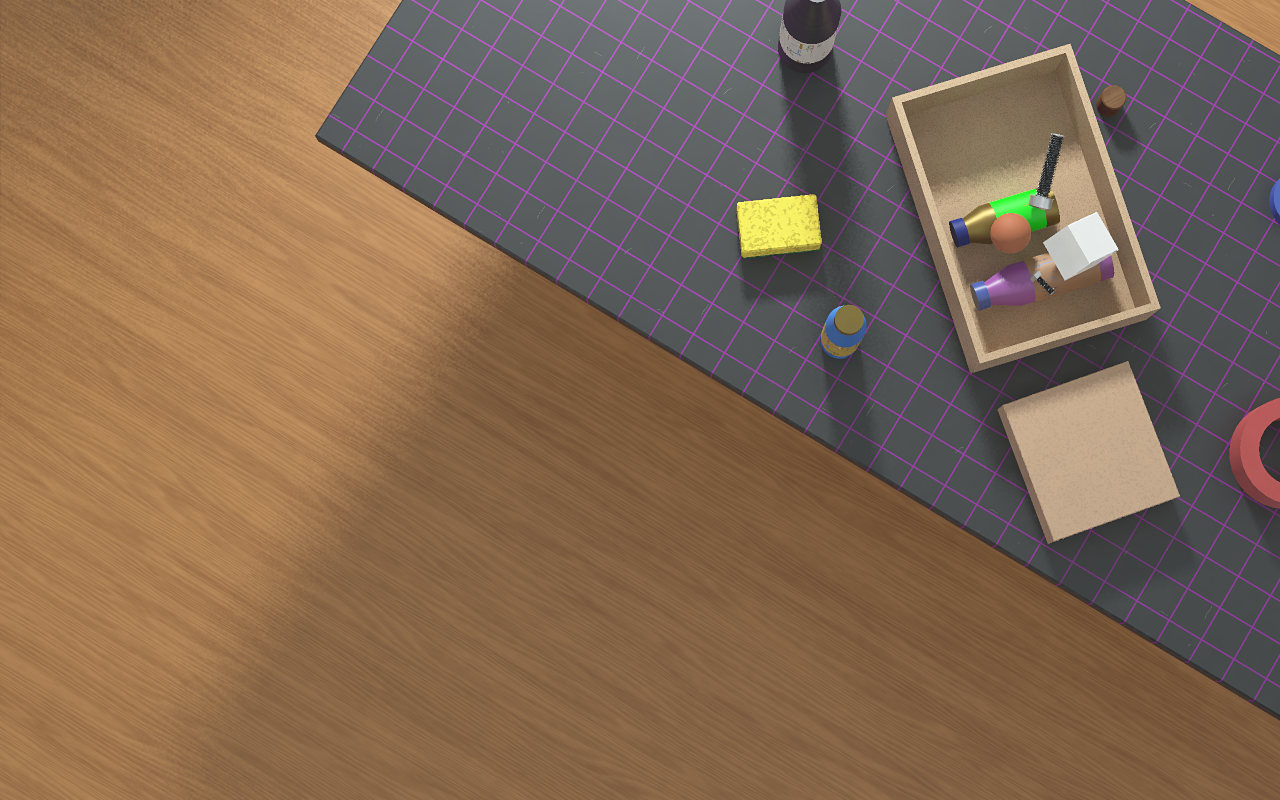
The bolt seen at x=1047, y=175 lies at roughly 8.1 feet from the camera.
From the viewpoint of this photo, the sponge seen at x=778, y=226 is 8.3 feet away.
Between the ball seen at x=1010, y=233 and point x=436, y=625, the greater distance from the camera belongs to point x=436, y=625.
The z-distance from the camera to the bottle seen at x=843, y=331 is 7.9 feet.
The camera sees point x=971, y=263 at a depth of 8.3 feet.
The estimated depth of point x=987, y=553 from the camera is 10.2 feet.
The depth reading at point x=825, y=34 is 8.0 feet.
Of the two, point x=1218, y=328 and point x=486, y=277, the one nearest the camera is point x=1218, y=328.
